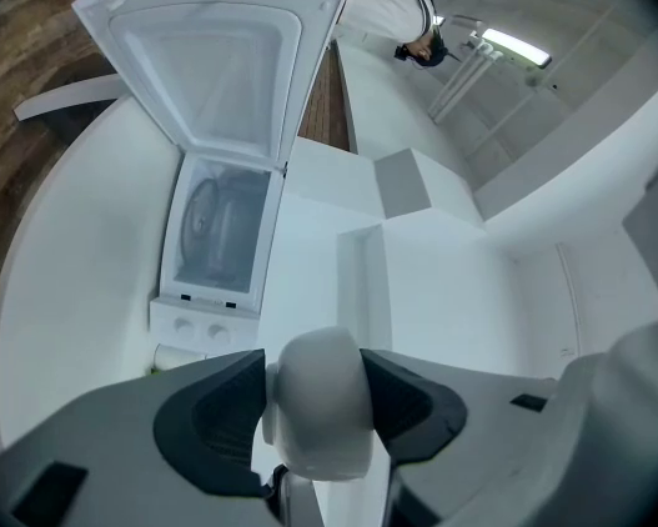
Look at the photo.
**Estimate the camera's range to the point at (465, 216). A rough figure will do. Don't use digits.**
seven hundred ninety-two millimetres

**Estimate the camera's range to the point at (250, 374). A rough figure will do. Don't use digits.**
eighty-one millimetres

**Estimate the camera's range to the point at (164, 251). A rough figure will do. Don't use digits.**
three hundred nine millimetres

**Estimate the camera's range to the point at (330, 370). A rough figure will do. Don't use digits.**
ninety-one millimetres

